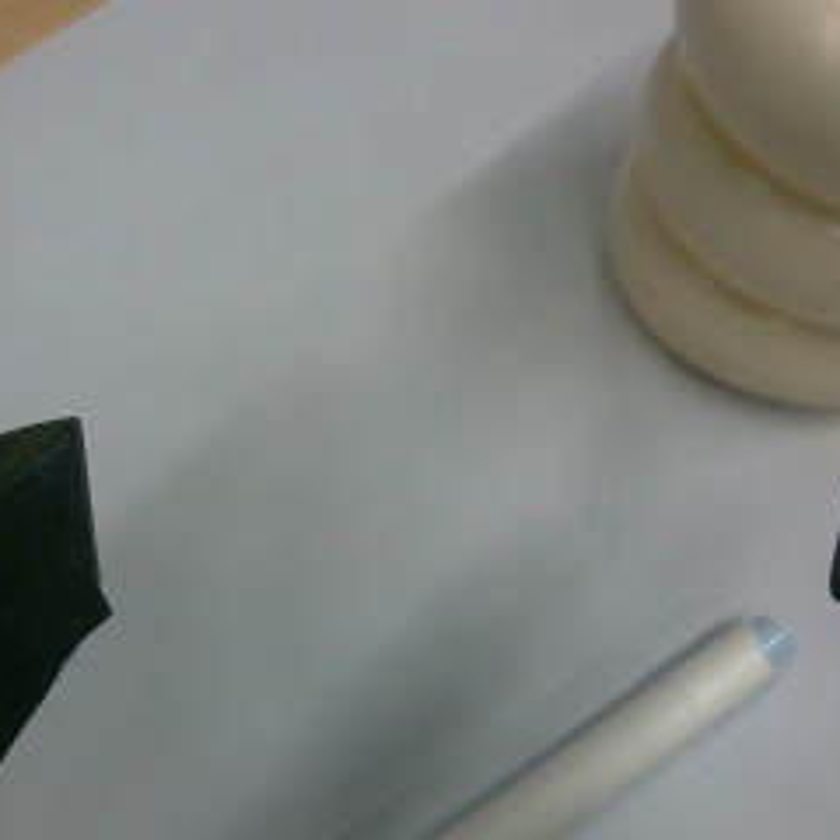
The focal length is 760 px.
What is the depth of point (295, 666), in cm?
17.7
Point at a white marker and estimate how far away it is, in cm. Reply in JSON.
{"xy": [687, 694], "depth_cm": 16.2}
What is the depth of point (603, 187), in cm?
23.7
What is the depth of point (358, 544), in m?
0.189
